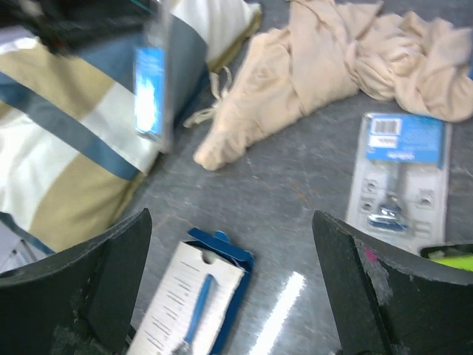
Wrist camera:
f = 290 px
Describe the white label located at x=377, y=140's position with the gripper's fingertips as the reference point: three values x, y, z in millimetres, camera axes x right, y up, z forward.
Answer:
[189, 70, 229]
